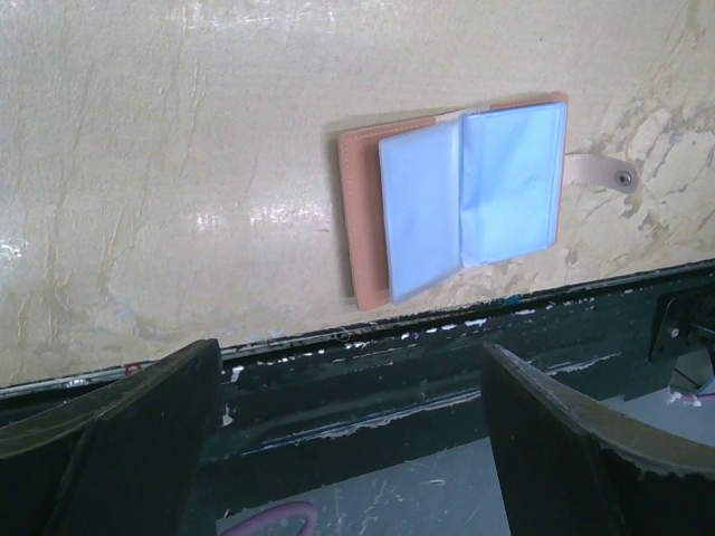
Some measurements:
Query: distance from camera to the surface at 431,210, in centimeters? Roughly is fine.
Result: 27 centimeters.
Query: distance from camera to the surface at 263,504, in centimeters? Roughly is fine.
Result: 32 centimeters.
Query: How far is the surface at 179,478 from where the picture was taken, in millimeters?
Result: 116 millimeters.
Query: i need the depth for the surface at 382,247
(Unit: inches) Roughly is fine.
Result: 11 inches.
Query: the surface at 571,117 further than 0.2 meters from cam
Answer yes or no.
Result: Yes.
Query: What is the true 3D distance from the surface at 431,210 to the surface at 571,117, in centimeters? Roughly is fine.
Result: 13 centimeters.
